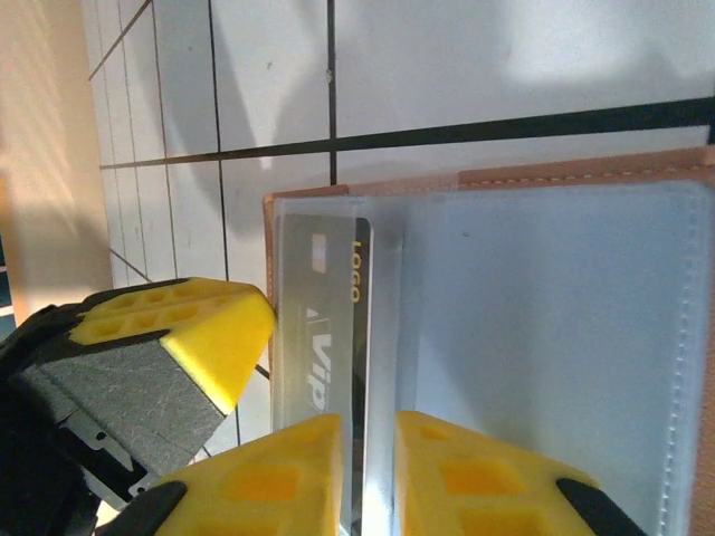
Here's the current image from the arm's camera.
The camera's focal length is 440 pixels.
Input: how far away is the spot at (225, 364) from the camera in this shot
Output: 14.3 cm
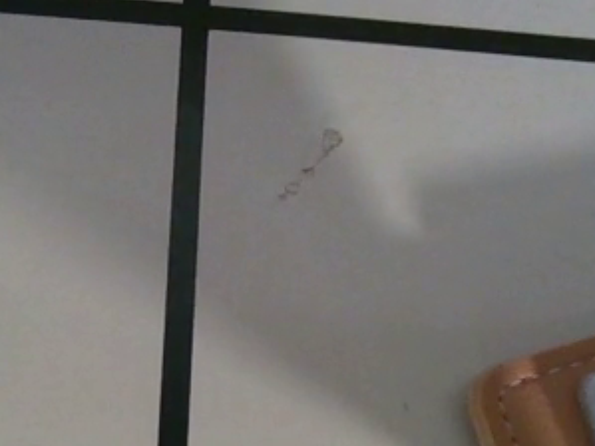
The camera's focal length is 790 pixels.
Input: how far away is the spot at (375, 186) from the camera in this shot
Output: 11.6 cm
